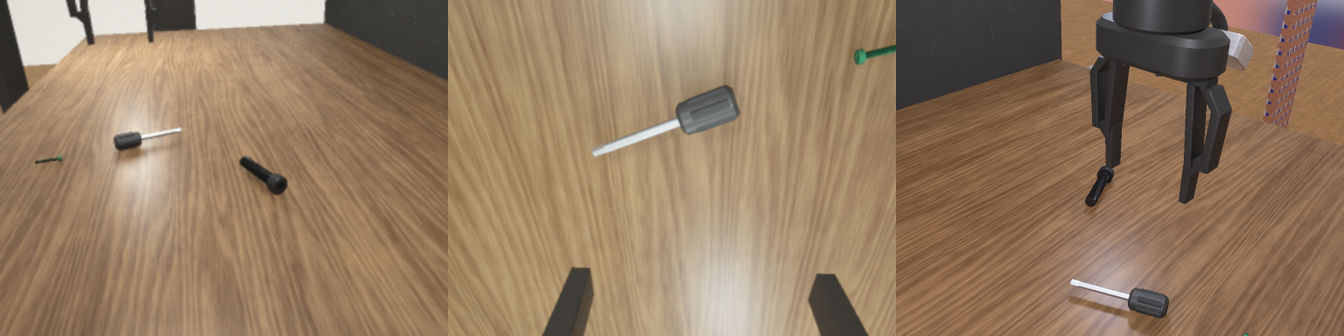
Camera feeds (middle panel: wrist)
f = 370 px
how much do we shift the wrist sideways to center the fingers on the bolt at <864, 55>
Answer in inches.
right by 4.3in
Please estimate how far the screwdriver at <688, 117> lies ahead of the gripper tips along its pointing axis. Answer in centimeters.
13.9cm
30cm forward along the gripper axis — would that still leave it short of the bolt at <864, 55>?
no
